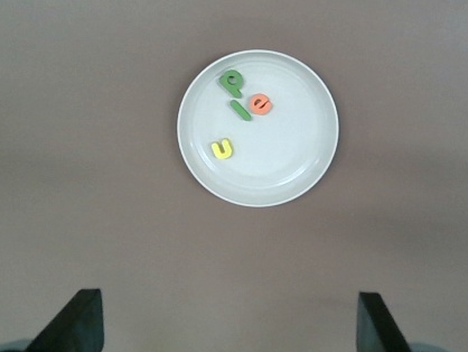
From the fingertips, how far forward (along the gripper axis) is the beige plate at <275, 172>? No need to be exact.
Approximately 16 inches

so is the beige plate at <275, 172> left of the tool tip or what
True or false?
False

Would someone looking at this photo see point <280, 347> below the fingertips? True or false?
True

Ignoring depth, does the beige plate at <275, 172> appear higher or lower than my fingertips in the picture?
Higher

